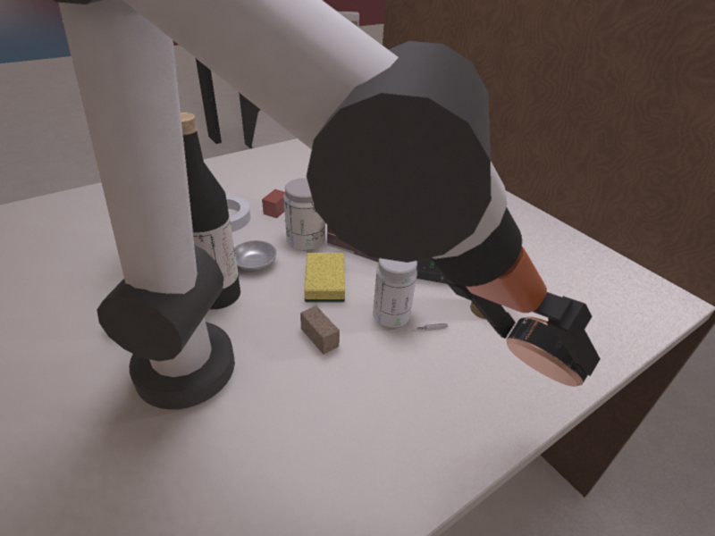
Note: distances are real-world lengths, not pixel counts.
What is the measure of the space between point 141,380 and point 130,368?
0.100ft

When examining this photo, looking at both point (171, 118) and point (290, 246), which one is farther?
point (290, 246)

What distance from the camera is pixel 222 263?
69.8cm

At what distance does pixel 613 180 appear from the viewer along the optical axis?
87.5cm

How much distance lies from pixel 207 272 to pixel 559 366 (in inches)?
16.03

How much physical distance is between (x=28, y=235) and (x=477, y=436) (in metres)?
0.876

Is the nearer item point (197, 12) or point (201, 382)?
point (197, 12)

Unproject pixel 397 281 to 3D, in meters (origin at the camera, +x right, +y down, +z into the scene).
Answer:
(0.057, 0.020, 0.667)

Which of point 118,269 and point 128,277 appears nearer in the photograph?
point 128,277

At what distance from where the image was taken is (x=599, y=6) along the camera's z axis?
79.6cm

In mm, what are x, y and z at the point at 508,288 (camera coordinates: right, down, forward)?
(116, 16, 358)

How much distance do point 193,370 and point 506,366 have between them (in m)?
0.438

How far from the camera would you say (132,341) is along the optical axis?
53.8 centimetres

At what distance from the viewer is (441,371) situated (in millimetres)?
667

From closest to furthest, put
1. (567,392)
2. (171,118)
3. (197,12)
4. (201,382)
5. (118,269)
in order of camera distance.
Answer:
(197,12) → (171,118) → (201,382) → (567,392) → (118,269)

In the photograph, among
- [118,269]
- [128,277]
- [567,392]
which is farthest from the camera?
[118,269]

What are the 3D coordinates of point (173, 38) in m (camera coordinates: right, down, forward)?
(-0.124, -0.155, 0.314)

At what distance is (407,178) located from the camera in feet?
0.814

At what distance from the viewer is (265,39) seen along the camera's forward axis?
0.880 ft

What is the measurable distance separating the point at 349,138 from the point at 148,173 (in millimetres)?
255

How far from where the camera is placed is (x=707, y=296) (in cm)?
80.6

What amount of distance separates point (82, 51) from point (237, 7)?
158 mm

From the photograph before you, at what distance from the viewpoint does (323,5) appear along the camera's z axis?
280mm
